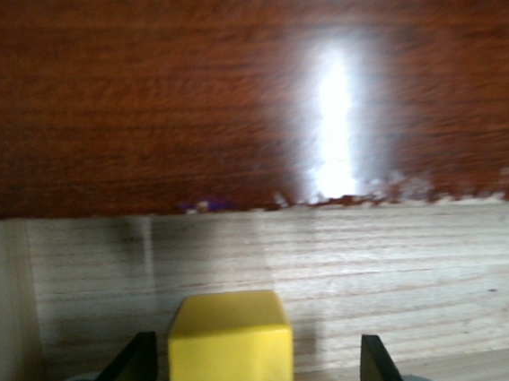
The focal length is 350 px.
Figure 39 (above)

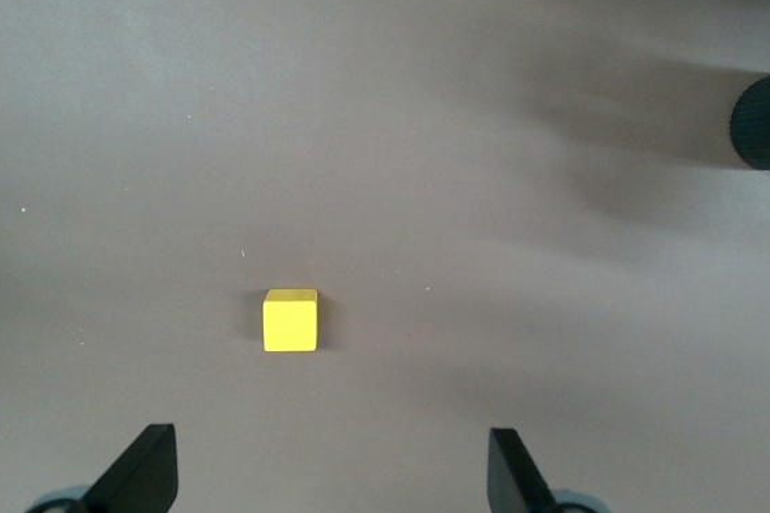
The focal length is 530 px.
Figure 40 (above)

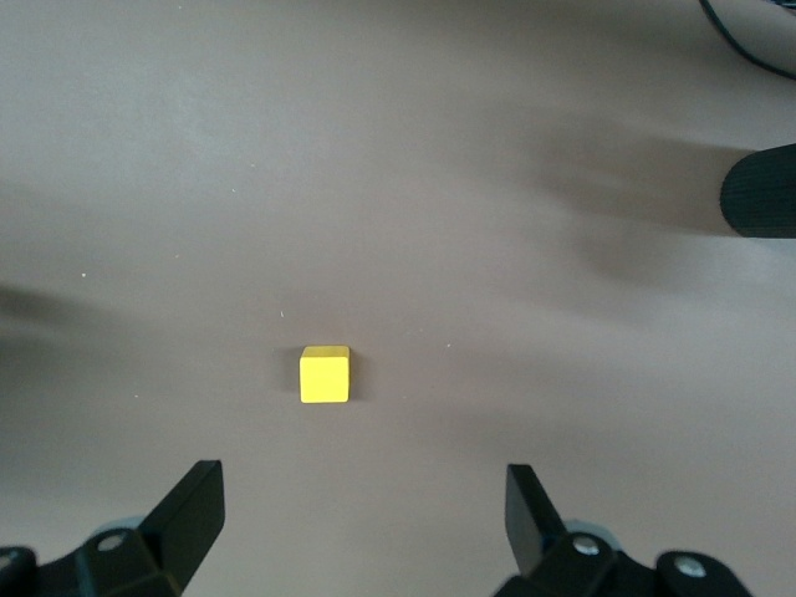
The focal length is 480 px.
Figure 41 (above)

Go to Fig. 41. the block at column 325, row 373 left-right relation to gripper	Left.
